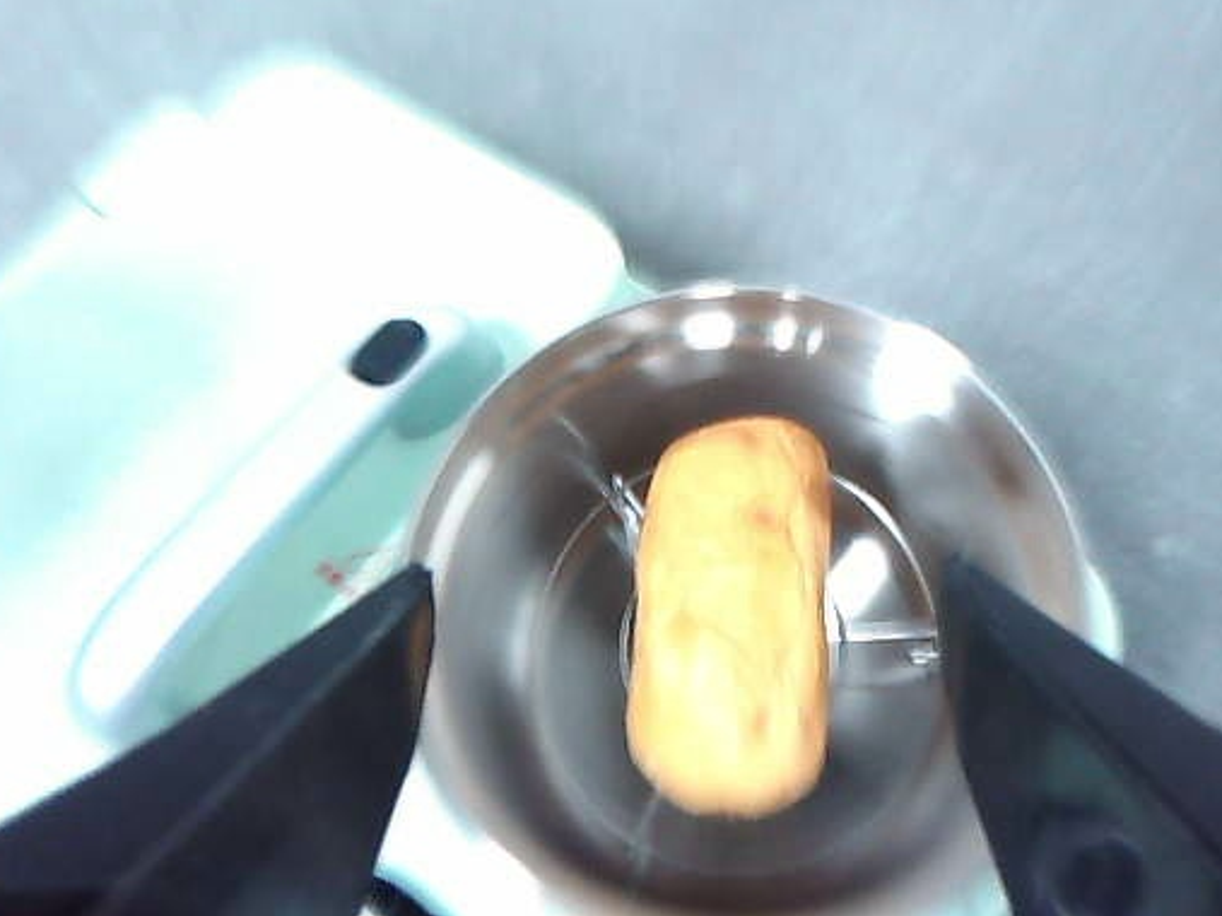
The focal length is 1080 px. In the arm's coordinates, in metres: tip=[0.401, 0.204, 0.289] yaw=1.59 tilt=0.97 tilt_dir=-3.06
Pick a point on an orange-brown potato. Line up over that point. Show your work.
Orange-brown potato: at (731, 611)
Where the gripper would land: (748, 903)
Offset right in the image ≈ 0.001 m
Offset up in the image ≈ 0.041 m
Image right, in the arm's axes = (cos(yaw), sin(yaw)) = (cos(1.59), sin(1.59)) = (-0.019, 1.000)
Image up, in the arm's axes = (-sin(yaw), cos(yaw)) = (-1.000, -0.019)
Move = offset right × image right + offset up × image up = 0.001 × (-0.019, 1.000) + 0.041 × (-1.000, -0.019) = (-0.041, 0.000) m
Goal = tip + move = (0.401, 0.204) + (-0.041, 0.000) = (0.360, 0.204) m
Distance to move = √((-0.041)² + 0.000²) = 0.041 m
Lined up before moving (within 0.02 m)? 0.041 ≥ 0.02, so no
